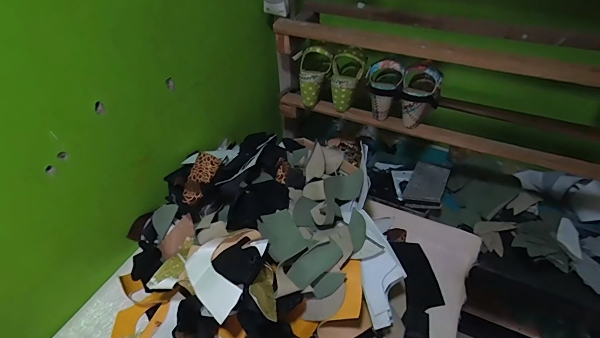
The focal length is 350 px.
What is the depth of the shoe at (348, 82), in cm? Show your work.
Opposite edges: (350, 46), (343, 112)
Actual size parallel to the image plane ≈ 15.9 cm
Size in pixels = sqrt((350 - 343)^2 + (112 - 46)^2) = 66 px
Depth = focal length * actual size / size in pixels = 350 * 15.9 / 66 = 84.3 cm
